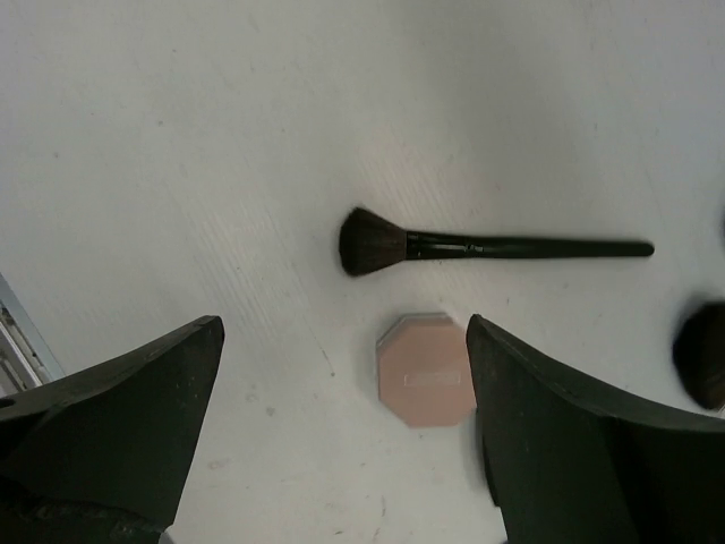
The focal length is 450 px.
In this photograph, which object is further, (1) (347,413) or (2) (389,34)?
(1) (347,413)

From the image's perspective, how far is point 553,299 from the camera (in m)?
0.281

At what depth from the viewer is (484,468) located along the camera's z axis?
30.0 centimetres

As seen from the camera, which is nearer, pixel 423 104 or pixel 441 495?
pixel 423 104

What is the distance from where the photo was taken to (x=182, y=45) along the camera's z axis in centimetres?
25.3

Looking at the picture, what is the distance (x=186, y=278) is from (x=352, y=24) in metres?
0.180

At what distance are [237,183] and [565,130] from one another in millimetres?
199

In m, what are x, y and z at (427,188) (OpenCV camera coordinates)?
(0.039, -0.054, 0.268)

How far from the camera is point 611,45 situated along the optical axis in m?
0.256

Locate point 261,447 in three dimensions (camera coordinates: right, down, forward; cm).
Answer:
(-6.8, 11.2, 29.5)

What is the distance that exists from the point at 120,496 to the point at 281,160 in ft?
0.687

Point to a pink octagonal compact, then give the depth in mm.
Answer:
[425, 367], 257 mm

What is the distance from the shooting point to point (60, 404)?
0.250ft

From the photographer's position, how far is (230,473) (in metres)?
0.297

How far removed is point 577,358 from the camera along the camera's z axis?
0.287m

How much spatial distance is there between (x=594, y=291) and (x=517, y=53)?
152mm

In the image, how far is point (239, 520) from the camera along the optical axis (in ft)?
0.996

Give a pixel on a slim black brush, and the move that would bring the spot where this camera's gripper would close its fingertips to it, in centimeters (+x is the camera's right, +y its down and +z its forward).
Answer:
(487, 244), offset (8.1, -3.7, 11.6)

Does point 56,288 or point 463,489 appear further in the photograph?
point 463,489
